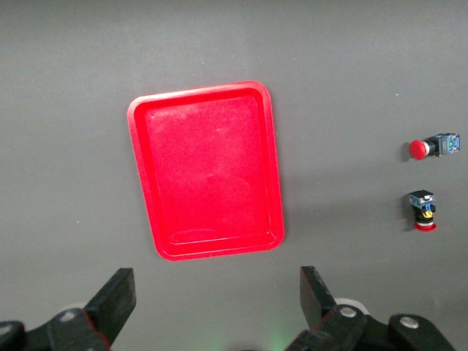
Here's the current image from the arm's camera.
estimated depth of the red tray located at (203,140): 55.7 cm
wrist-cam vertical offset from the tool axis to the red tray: 10.2 cm up
